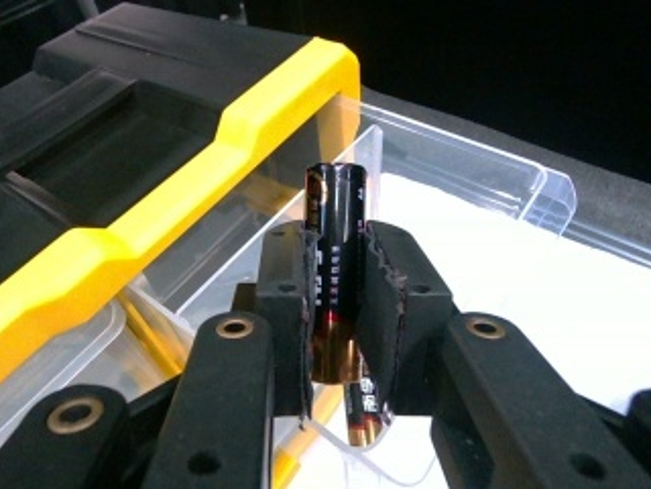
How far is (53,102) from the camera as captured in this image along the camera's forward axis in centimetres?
17.6

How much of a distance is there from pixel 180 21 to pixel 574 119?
1.228 meters

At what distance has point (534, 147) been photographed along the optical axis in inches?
51.97

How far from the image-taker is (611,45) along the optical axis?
1.015 m

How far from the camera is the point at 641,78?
1030 millimetres

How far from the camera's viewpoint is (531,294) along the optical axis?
0.465 m

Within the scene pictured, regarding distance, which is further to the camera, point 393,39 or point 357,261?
point 393,39

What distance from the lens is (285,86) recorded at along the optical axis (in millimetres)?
166

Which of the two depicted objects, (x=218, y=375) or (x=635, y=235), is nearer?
(x=218, y=375)

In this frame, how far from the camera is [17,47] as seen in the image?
4.240 ft

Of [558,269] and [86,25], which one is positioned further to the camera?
[558,269]

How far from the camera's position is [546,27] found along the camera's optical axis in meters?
1.062

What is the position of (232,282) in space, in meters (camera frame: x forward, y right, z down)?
(0.146, -0.031, 0.013)

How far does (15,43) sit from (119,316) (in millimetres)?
1596

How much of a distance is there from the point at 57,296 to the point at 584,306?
474mm

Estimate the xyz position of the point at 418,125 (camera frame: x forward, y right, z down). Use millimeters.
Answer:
(177, 36, -47)

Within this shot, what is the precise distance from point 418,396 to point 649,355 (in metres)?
0.439
